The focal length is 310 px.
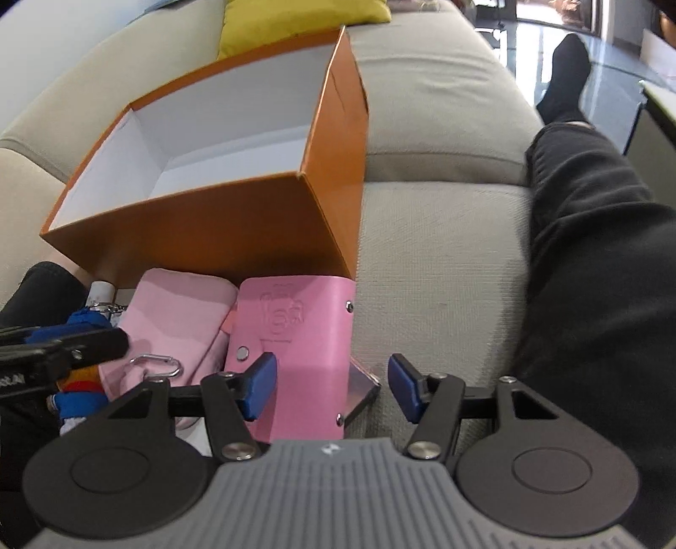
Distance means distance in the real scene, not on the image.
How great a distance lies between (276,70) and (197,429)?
0.328m

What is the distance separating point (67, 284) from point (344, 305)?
0.312m

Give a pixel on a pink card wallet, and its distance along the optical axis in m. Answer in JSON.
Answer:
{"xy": [292, 338], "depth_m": 0.174}

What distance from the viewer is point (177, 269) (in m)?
0.226

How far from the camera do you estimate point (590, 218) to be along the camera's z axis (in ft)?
0.462

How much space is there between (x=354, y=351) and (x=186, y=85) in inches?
12.91

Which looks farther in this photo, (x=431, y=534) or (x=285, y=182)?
(x=285, y=182)

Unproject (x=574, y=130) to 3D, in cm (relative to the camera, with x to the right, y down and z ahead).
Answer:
(24.3, -15.7, 22.4)

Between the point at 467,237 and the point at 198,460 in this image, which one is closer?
the point at 198,460

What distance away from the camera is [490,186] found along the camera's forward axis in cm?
27.1

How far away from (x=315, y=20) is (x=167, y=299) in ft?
2.163

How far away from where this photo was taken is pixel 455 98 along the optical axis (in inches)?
12.53

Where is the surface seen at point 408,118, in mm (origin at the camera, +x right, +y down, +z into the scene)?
(81, -185, 310)

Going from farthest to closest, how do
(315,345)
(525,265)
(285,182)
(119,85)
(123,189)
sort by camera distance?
(119,85), (123,189), (525,265), (315,345), (285,182)

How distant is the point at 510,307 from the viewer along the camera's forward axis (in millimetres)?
194

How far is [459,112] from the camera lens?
0.305 metres

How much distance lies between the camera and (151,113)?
0.993ft

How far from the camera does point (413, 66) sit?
36.7 centimetres
